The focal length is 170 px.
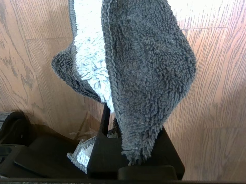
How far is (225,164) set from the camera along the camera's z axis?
61.9 centimetres

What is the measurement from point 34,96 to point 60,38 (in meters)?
0.20

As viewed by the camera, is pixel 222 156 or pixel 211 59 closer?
pixel 211 59

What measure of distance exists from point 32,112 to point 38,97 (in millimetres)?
61

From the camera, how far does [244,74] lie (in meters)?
0.48

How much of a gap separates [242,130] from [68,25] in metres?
0.62

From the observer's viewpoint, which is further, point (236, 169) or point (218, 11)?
point (236, 169)

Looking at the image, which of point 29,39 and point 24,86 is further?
point 24,86

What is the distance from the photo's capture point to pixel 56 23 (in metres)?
0.40

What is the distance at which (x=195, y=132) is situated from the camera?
0.56 meters

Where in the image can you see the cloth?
(143, 63)

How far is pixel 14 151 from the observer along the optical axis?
0.34m

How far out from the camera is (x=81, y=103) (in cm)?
49.6

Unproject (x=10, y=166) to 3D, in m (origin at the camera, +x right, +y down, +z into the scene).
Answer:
(-0.218, 0.146, 0.303)

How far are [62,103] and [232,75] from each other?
0.50m

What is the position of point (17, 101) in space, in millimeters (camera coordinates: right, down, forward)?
(-327, 28, 484)

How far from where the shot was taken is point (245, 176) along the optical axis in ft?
2.11

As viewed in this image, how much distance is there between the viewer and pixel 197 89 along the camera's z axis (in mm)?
490
